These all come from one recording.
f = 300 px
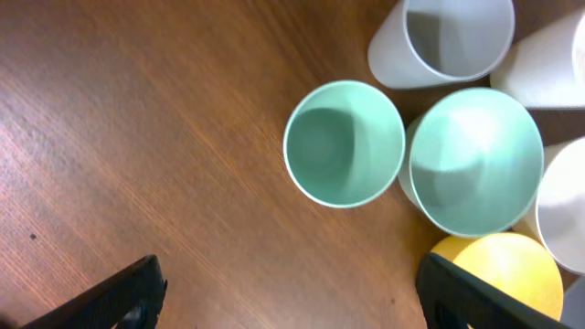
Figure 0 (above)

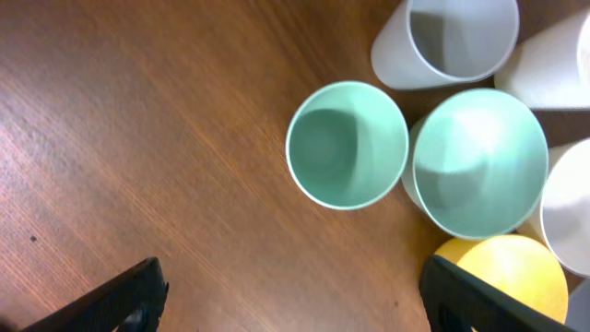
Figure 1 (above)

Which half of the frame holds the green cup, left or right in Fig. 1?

right

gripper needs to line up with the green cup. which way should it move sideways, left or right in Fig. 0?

right

